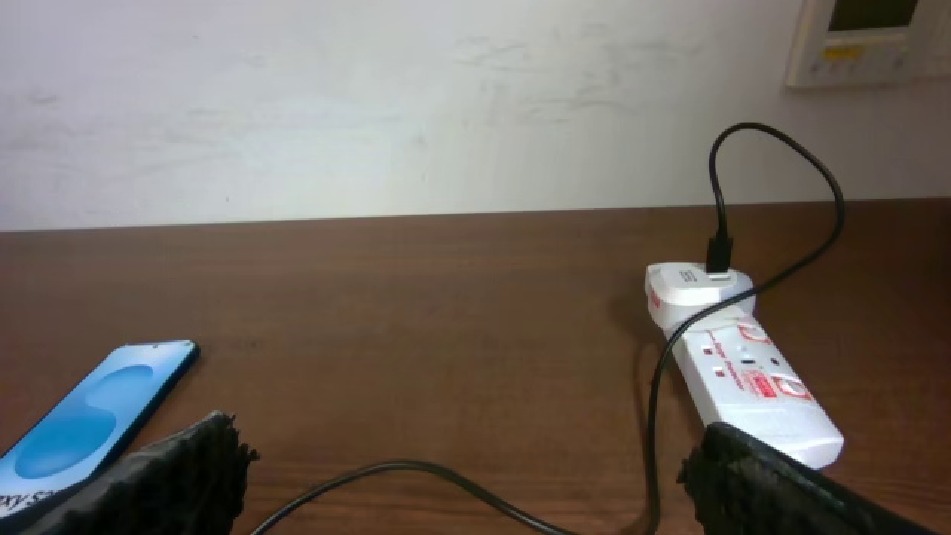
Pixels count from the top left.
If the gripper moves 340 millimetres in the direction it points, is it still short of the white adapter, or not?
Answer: no
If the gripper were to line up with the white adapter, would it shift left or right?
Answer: right
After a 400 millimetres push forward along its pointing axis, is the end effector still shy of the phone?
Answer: no
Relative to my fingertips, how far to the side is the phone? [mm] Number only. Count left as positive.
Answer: 262
